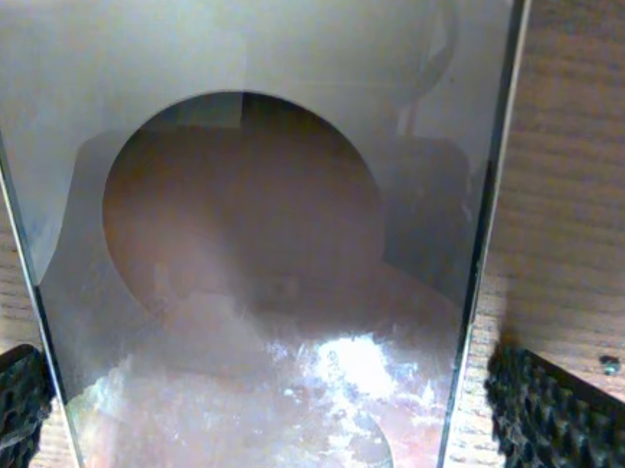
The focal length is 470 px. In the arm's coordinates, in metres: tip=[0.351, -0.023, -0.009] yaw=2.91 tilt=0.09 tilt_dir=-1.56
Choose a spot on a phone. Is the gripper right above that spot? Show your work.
Phone: at (271, 209)
Where the gripper would land: (269, 374)
Error right in the image ≈ 0.000 m
Error up in the image ≈ 0.037 m
Image right, in the arm's axes = (cos(yaw), sin(yaw)) = (cos(2.91), sin(2.91)) = (-0.973, 0.230)
Image up, in the arm's axes = (-sin(yaw), cos(yaw)) = (-0.230, -0.973)
Move = error right × image right + error up × image up = 0.000 × (-0.973, 0.230) + 0.037 × (-0.230, -0.973) = (-0.009, -0.036) m
Target = tip + move = (0.351, -0.023) + (-0.009, -0.036) = (0.342, -0.059) m
Distance to move = √((-0.009)² + (-0.036)²) = 0.037 m
Lined up (within 0.02 m)? 0.037 ≥ 0.02, so no
